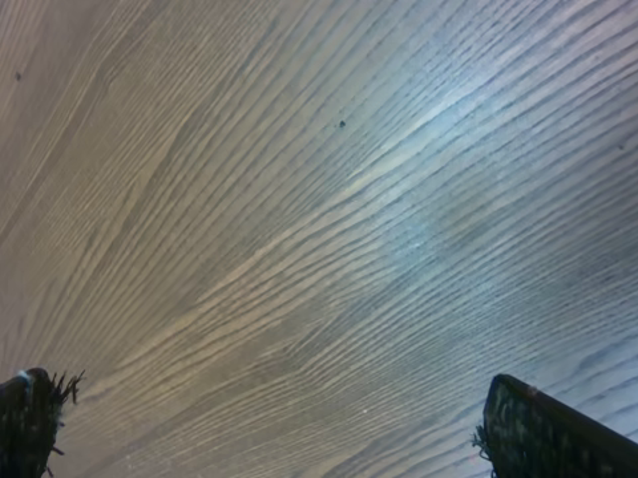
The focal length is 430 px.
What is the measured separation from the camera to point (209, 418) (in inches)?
15.13

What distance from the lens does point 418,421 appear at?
304mm

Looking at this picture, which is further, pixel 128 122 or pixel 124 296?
pixel 124 296

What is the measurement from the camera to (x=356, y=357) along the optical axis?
0.314 m

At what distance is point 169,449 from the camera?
1.355ft

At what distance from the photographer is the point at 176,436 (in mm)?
406

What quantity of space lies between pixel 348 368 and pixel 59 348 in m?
0.347

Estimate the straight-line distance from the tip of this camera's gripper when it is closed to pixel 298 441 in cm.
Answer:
28.5

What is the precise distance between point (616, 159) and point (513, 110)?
0.056m

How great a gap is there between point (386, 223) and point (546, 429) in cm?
21.7

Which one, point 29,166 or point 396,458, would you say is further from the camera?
point 29,166

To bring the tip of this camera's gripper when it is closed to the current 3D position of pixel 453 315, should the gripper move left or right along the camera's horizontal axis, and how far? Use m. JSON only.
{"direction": "right", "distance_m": 0.094}

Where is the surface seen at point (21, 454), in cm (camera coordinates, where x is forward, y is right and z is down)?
(7.8, -5.8, 4.2)

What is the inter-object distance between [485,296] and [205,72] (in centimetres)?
25.5

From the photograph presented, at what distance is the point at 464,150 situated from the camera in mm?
263

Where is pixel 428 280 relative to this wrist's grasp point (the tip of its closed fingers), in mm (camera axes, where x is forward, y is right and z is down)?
(191, 79, -8)

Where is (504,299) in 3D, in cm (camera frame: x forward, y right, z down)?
(26.9, 11.0, 3.6)

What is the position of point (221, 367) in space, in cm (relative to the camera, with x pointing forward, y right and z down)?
(36.8, -8.5, 11.1)

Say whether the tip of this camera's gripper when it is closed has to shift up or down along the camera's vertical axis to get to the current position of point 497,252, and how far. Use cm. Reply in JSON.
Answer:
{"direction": "up", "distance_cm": 2.6}

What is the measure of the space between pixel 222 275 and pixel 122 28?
22.7cm

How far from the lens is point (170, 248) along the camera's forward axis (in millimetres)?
369

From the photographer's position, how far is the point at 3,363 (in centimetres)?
51.7

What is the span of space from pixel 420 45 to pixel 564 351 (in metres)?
0.197

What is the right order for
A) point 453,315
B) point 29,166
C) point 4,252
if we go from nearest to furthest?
point 453,315 < point 29,166 < point 4,252

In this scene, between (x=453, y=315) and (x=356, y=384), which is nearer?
(x=453, y=315)

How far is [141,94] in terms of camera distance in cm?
35.4

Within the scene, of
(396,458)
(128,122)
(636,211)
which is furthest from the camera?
(128,122)
